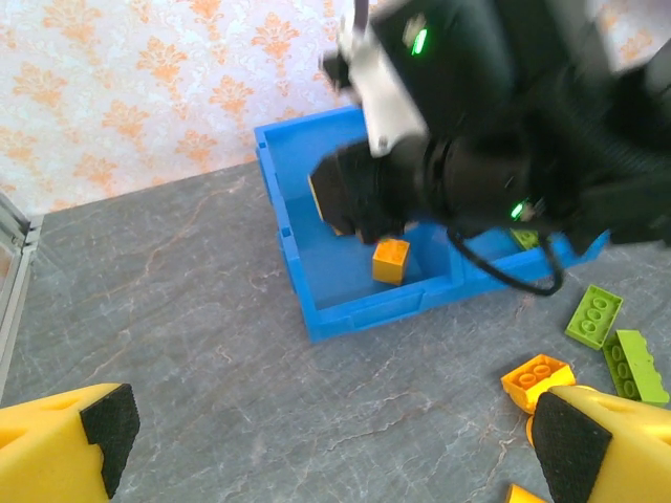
How far away along the pointing direction is the small orange lego at column 543, row 372 from the gripper fingertips? No need to be exact.
8 inches

What is the depth gap between the gripper fingertips and the green brick at column 592, row 320, along the approach direction only? No need to be exact.
10 inches

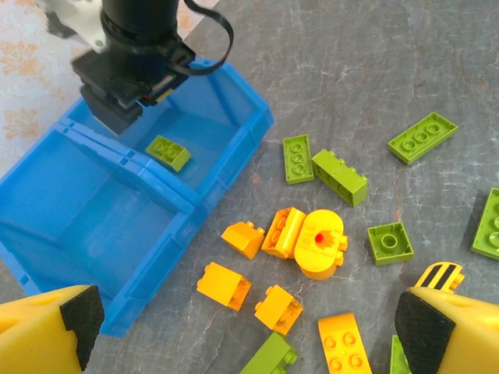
How far away along the pointing direction is the green brick at column 341, row 178 from the gripper fingertips? No need to be exact.
9 inches

What is the depth gap between the gripper fingertips and the small green square at column 388, row 239, along the approach direction only? No need to be exact.
7 inches

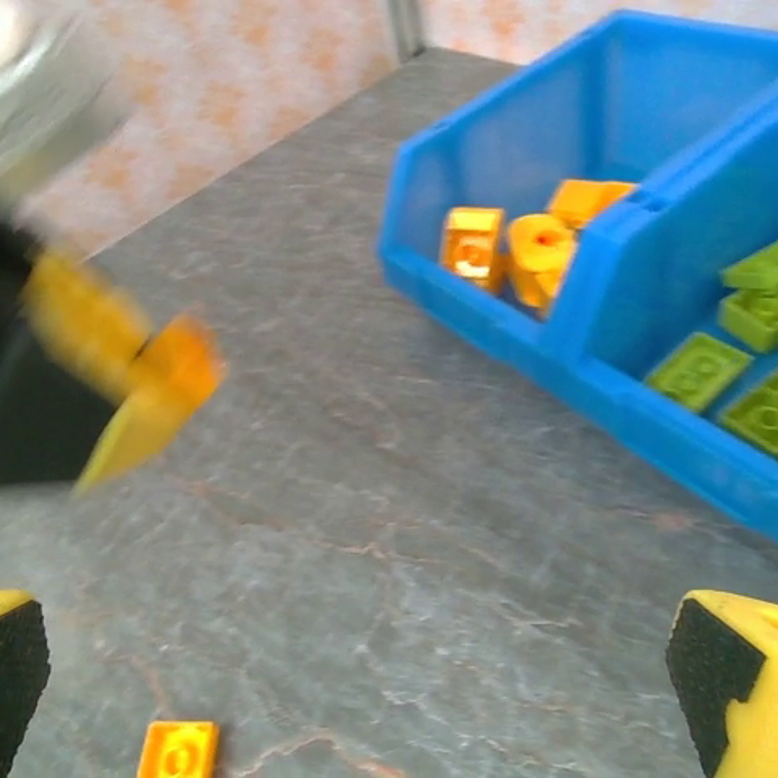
How far away along the pointing direction is the lime green lego at column 696, row 373 from the gripper fingertips? No need to be exact.
10 inches

What is the depth gap between the gripper fingertips and the blue plastic twin-bin tray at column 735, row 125, along the approach direction only? No need to be exact.
11 inches

